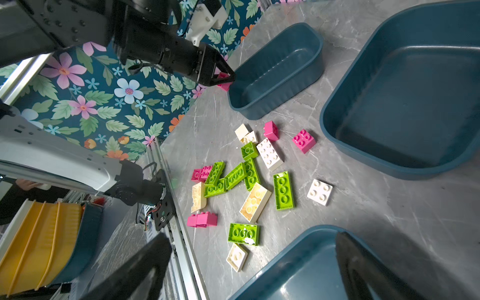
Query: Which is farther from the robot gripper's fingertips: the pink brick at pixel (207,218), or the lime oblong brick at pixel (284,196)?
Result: pink brick
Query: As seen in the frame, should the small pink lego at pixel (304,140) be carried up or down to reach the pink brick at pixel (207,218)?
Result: down
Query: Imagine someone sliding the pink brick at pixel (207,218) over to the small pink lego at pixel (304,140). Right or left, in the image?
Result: right
